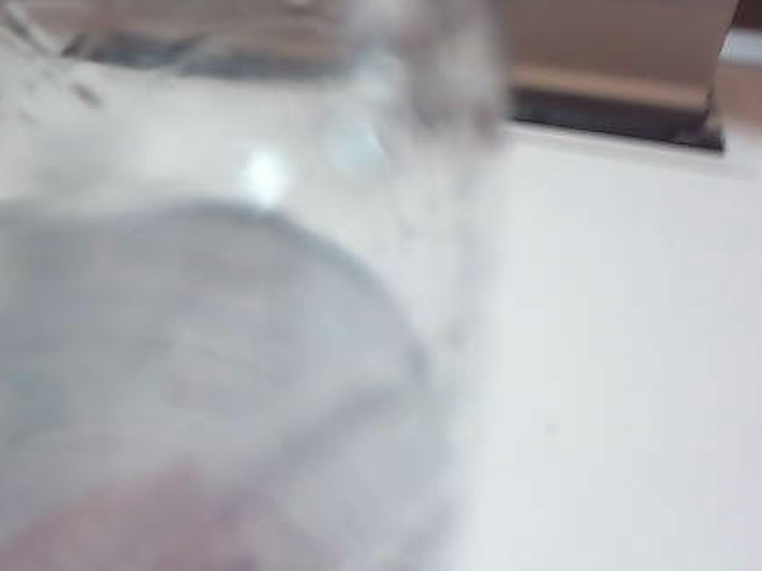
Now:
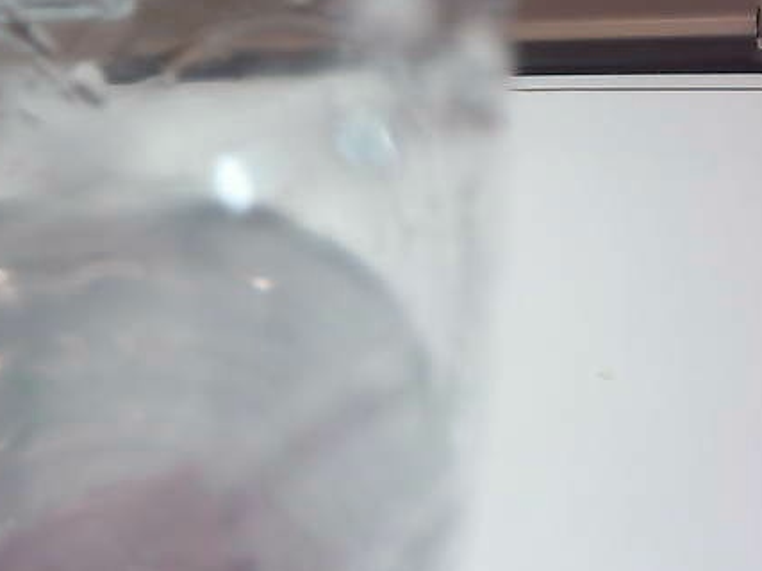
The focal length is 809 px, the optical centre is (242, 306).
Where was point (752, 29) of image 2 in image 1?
[703, 106]
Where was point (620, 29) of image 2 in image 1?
[585, 87]
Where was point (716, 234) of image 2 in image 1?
[656, 307]
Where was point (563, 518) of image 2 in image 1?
[508, 564]
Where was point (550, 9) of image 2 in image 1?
[523, 57]
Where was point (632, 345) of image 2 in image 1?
[577, 406]
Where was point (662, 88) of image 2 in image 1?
[619, 154]
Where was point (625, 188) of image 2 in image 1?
[580, 251]
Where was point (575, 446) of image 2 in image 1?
[522, 498]
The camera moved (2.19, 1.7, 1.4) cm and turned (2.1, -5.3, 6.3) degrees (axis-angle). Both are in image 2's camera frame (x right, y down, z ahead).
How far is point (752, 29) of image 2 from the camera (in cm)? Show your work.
Same point in image 1: (703, 106)
Lens distortion: small
With the camera's turn undone = (703, 106) rotated by (-2.1, 5.3, -6.3) degrees = (778, 71)
Disparity in y = 71 - 29 = 42 px
Pixels from centre = 71 - 306 = -235 px
Depth = (focal length * move down - pixels from centre * move ahead) / disparity = (809 * 1.7 - (-235) * 1.4) / 42 = (1375.3 - (-329)) / 42 = 1704.3 / 42 = 40.6 cm
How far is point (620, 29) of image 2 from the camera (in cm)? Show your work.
Same point in image 1: (585, 87)
Lens distortion: small
With the camera's turn undone = (585, 87) rotated by (-2.1, 5.3, -6.3) degrees = (647, 68)
Disparity in y = 68 - 29 = 39 px
Pixels from centre = 68 - 306 = -238 px
Depth = (focal length * move down - pixels from centre * move ahead) / disparity = (809 * 1.7 - (-238) * 1.4) / 39 = (1375.3 - (-333.2)) / 39 = 1708.5 / 39 = 43.8 cm
